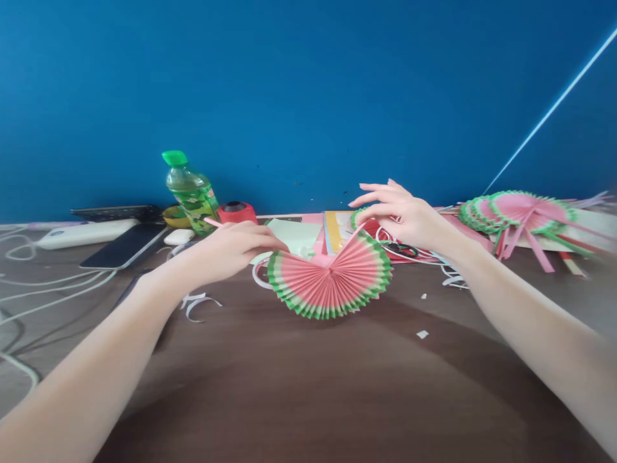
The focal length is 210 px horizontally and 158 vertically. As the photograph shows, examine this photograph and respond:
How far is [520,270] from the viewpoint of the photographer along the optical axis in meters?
0.37

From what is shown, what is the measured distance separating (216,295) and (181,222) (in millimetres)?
229

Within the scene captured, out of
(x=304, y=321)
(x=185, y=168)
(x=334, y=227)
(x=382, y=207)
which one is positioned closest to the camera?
(x=382, y=207)

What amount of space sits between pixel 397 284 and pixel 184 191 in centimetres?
40.0

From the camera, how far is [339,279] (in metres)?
0.25

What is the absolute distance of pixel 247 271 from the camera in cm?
33.8

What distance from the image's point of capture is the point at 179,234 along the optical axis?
41.3 centimetres

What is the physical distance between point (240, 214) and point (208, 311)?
215mm

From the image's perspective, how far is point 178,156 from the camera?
31.6cm

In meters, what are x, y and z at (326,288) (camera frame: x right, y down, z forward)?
(0.022, 0.091, 0.244)

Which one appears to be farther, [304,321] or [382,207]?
[304,321]

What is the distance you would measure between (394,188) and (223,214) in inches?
11.40

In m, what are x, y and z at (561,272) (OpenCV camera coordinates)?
(0.435, 0.095, 0.351)

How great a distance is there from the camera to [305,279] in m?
0.24

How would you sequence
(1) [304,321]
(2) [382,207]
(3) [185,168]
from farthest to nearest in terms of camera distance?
(3) [185,168]
(1) [304,321]
(2) [382,207]

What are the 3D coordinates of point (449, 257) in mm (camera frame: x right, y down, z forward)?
(152, 37, 221)

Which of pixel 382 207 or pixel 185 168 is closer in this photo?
pixel 382 207

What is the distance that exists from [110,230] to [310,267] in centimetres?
43.2

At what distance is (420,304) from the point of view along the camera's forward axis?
0.961 ft

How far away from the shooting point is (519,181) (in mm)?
445

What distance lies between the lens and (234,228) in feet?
0.75

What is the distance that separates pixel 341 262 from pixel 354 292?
0.170 ft
